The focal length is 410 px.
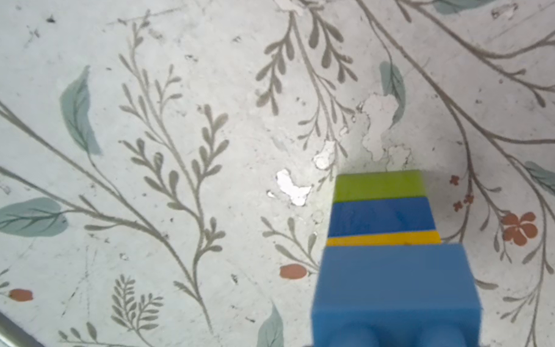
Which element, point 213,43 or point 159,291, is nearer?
point 213,43

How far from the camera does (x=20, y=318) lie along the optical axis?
203mm

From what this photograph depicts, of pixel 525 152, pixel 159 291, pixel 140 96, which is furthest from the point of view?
pixel 159 291

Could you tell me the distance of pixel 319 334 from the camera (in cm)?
7.3

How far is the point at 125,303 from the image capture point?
0.192m

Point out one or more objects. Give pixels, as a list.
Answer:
- light-blue brick (398,289)

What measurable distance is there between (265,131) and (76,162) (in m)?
0.067

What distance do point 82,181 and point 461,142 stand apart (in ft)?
0.452

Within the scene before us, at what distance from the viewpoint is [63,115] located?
16.4 centimetres

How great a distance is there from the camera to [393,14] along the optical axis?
128 millimetres

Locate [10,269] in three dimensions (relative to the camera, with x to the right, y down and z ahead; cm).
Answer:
(-9.6, 3.3, 19.4)

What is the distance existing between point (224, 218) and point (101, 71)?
62mm

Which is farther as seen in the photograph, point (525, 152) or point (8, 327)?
point (8, 327)

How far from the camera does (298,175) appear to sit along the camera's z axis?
6.16 inches

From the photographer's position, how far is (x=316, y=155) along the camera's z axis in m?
0.152

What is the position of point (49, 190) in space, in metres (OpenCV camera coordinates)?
(-0.078, 0.005, 0.177)

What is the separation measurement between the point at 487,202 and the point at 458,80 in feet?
0.156

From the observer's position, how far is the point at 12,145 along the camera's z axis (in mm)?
172
